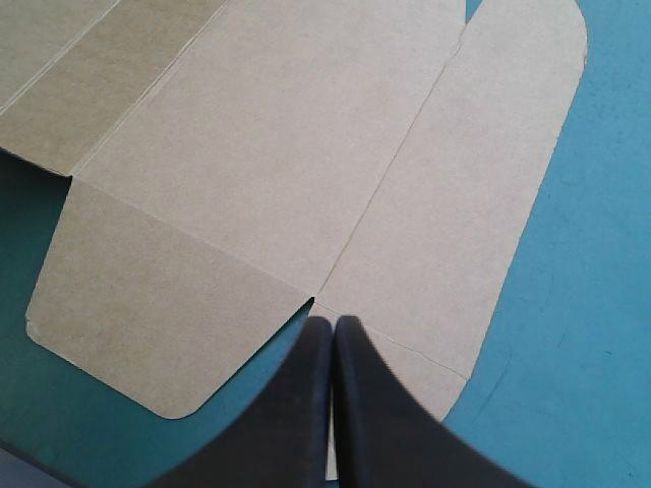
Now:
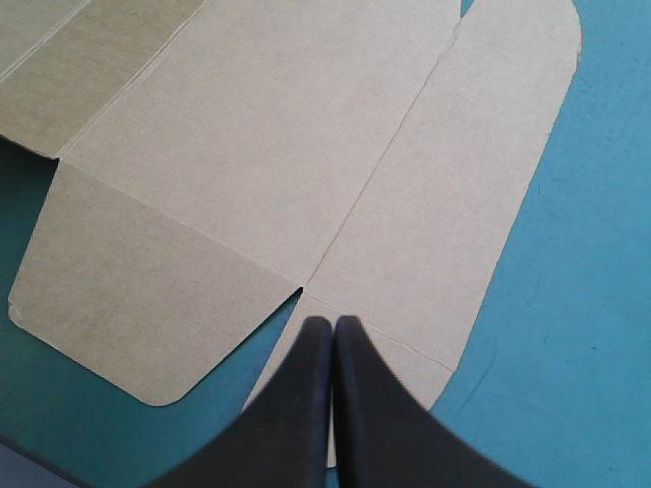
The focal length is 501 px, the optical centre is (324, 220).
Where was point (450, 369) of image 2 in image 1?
[464, 377]
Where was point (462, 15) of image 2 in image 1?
[467, 21]
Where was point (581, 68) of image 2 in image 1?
[588, 71]
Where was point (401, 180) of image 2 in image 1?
[410, 188]
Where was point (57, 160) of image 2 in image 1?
[70, 177]
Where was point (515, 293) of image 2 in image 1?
[528, 299]
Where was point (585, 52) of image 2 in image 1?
[592, 54]
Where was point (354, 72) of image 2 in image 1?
[360, 82]
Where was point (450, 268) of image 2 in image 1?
[461, 275]
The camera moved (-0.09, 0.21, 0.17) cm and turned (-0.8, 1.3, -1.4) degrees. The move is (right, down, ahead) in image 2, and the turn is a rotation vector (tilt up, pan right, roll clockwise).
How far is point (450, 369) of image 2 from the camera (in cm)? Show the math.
In image 1: (464, 377)
Lens distortion: small
Corrected for the turn = (464, 377) rotated by (0.8, -1.3, 1.4) degrees = (448, 372)
Shift in y = 372 - 369 = 3 px, too small to triangulate
Estimated depth: about 29.1 cm
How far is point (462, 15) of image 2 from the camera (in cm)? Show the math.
In image 1: (467, 21)
Lens distortion: small
Corrected for the turn = (467, 21) rotated by (0.8, -1.3, 1.4) degrees = (460, 18)
Shift in y = 18 - 15 = 3 px, too small to triangulate
Estimated depth: about 42.5 cm
